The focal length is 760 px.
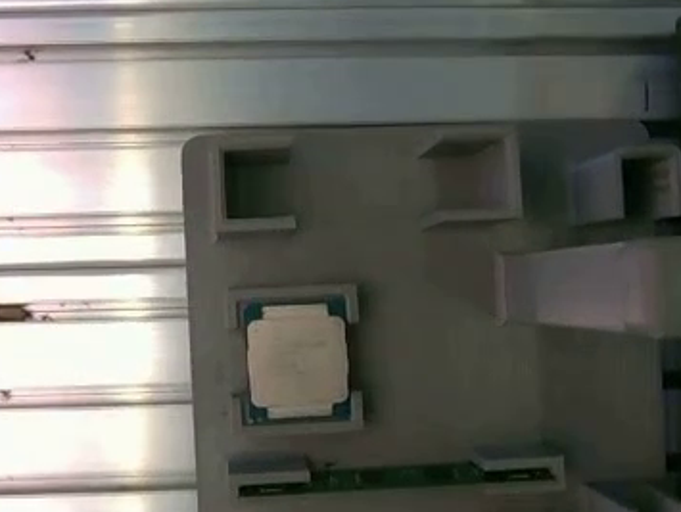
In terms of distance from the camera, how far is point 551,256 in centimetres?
29.9

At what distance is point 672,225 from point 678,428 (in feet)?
0.311

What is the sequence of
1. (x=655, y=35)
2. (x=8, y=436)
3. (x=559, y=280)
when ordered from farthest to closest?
(x=655, y=35)
(x=8, y=436)
(x=559, y=280)

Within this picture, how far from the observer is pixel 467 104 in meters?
0.363

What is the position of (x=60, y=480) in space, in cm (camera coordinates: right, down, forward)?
(-12.8, 10.3, 33.4)

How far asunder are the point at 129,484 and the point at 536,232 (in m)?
0.219

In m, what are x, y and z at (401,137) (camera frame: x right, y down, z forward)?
(0.027, -0.054, 0.352)

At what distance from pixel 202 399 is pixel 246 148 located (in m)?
0.113

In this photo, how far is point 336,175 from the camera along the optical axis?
0.347 meters

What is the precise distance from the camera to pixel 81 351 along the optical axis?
0.335 m

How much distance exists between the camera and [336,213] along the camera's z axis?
347 mm

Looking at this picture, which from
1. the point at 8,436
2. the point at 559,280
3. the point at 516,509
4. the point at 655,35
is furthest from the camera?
the point at 655,35

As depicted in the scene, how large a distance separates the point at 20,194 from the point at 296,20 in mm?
151

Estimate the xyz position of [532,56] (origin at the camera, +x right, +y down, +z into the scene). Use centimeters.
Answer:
(8.9, -9.3, 36.9)

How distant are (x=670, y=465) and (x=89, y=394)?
0.272 meters

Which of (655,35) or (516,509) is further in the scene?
(655,35)

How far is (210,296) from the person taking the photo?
0.337 m

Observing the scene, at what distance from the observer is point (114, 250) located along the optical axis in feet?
1.114

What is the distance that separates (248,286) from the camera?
33.8 cm

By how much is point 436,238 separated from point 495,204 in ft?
0.108

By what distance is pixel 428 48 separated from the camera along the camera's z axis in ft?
1.191

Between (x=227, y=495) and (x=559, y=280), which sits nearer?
(x=559, y=280)
